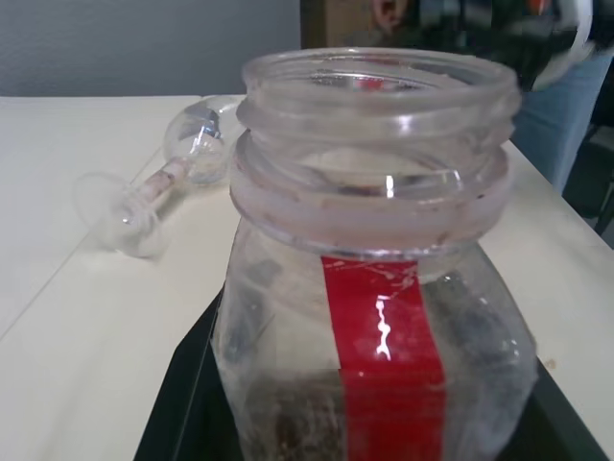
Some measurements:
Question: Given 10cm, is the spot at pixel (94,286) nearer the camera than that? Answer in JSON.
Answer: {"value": false}

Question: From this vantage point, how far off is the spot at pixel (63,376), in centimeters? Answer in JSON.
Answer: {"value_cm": 20.2}

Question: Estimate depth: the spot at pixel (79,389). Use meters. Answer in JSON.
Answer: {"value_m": 0.195}

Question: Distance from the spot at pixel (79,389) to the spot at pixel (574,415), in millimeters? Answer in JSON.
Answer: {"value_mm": 217}

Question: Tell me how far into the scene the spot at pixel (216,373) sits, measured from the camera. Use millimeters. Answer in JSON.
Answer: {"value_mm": 64}

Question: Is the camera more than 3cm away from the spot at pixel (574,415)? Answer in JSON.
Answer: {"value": true}

